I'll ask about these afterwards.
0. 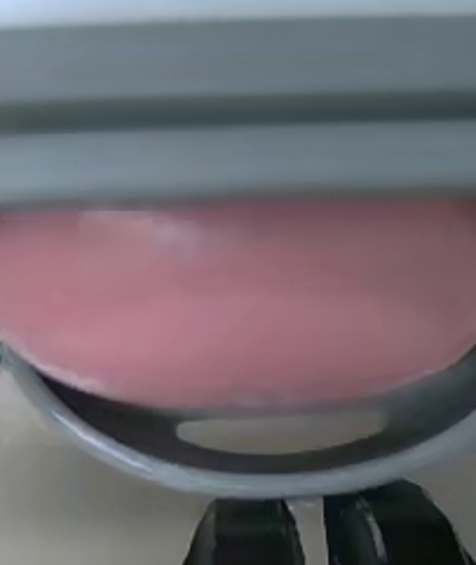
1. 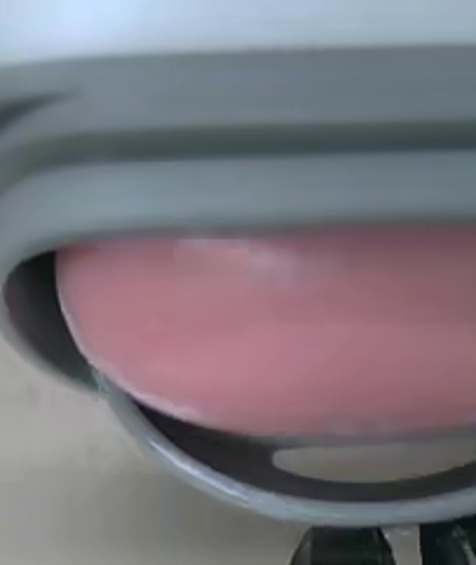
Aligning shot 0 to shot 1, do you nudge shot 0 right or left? Right
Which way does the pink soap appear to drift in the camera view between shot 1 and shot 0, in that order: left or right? Left
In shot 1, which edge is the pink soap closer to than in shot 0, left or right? Right
